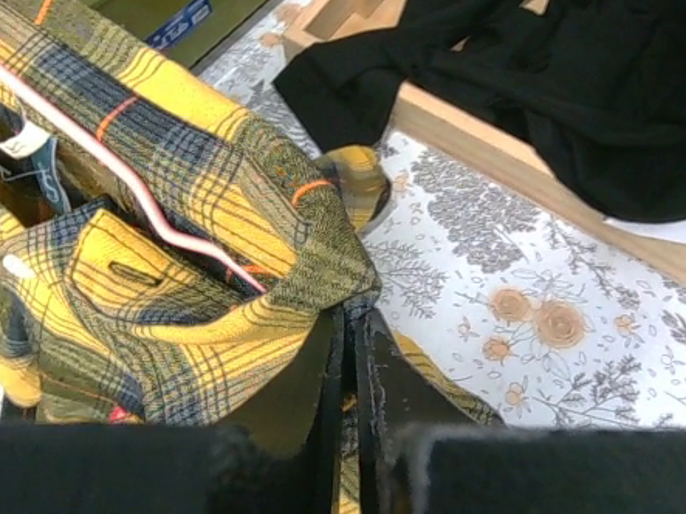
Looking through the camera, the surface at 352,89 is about 21 inches away.
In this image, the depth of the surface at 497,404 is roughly 18 inches.
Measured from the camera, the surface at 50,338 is 9 inches away.
